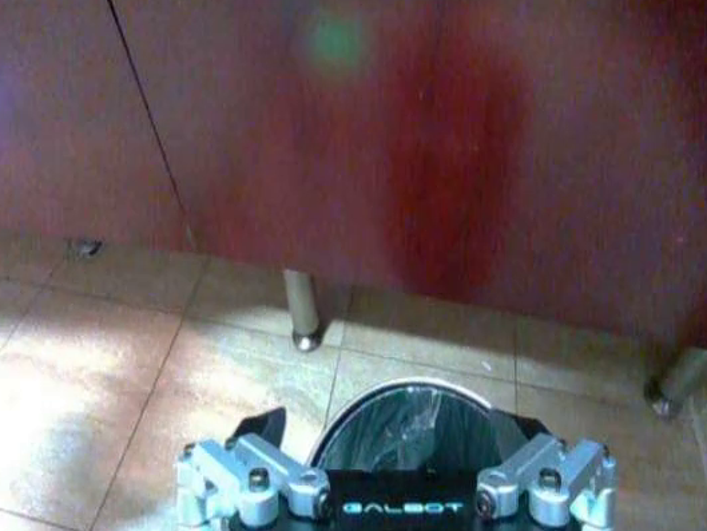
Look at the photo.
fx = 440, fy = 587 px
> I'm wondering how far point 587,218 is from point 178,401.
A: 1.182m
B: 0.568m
B
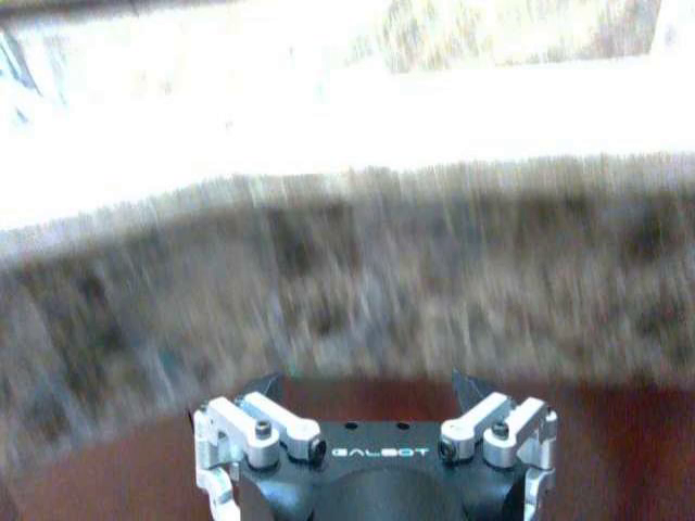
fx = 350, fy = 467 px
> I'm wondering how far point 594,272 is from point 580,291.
0.019m
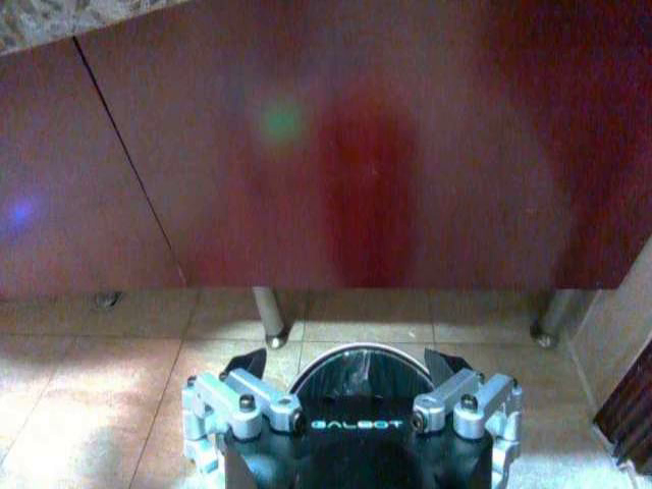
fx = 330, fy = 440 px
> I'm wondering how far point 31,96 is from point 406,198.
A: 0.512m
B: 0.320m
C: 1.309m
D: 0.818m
A
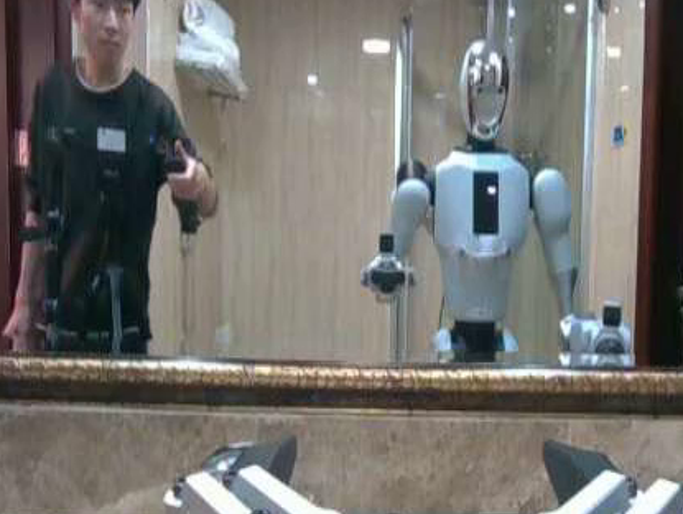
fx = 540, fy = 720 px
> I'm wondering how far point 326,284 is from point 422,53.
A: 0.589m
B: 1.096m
B
